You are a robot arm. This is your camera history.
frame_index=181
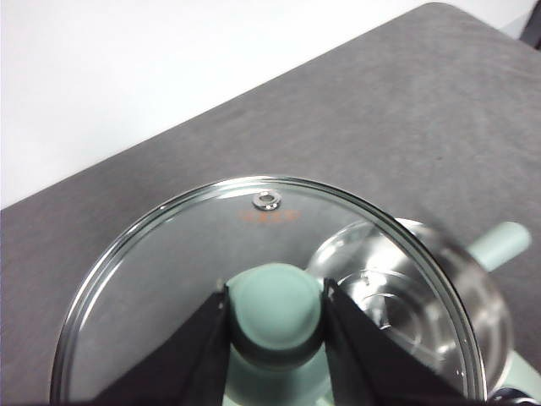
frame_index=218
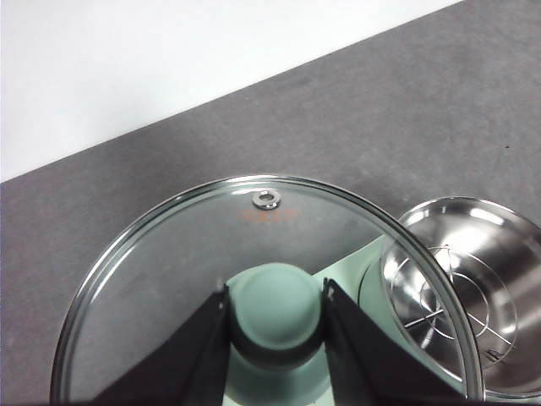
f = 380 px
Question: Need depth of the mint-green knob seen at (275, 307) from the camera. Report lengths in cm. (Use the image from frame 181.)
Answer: Approx. 10.8cm

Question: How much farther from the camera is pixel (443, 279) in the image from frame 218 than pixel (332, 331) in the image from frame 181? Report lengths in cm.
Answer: 5.9cm

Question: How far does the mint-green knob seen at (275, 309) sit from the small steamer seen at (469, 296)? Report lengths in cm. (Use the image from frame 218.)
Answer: Approx. 32.4cm

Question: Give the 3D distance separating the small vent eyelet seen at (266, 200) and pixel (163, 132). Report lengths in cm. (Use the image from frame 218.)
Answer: Approx. 39.9cm

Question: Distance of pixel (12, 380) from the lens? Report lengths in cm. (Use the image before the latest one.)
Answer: Approx. 38.4cm

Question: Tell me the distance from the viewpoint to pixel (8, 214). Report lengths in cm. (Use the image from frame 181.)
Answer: Approx. 49.1cm

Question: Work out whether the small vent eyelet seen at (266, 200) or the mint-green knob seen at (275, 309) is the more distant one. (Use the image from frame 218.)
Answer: The small vent eyelet

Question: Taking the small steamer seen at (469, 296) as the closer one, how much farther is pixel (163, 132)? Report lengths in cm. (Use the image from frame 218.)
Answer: Approx. 17.3cm

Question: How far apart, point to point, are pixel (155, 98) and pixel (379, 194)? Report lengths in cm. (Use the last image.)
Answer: Approx. 32.3cm

